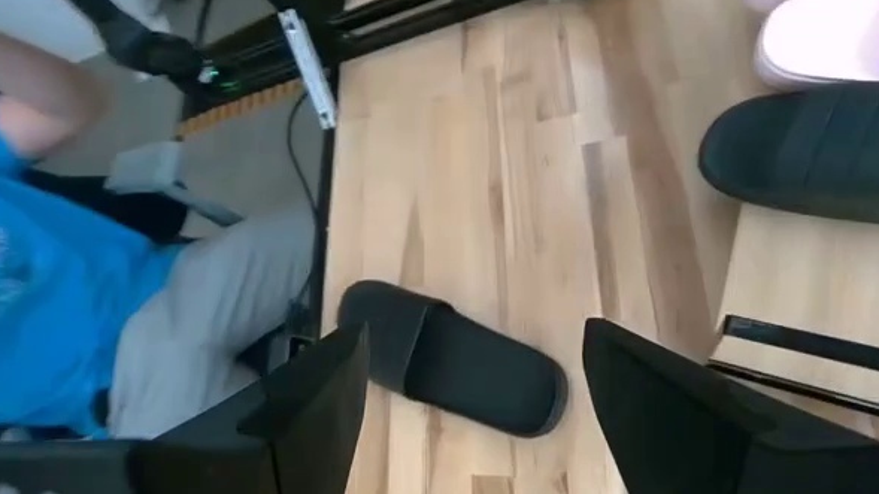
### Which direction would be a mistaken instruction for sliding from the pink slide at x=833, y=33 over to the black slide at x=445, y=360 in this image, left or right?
right

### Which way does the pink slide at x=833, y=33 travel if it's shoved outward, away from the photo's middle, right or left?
right

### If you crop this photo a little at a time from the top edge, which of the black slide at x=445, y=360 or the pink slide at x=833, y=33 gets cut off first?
the pink slide

